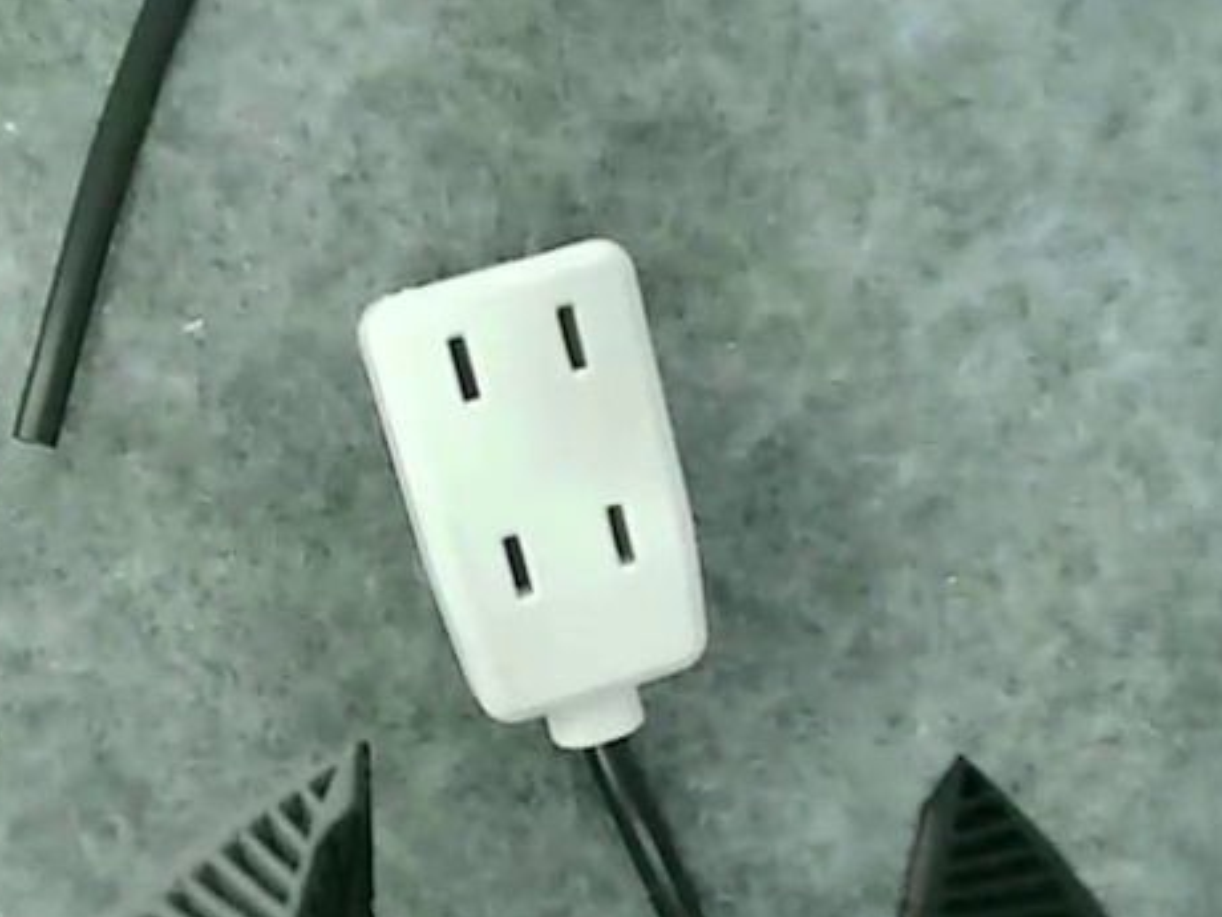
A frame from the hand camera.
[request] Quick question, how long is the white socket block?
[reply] 0.057 metres or so.
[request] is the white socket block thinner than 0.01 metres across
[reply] No.
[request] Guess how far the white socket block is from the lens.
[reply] 0.129 metres, roughly.
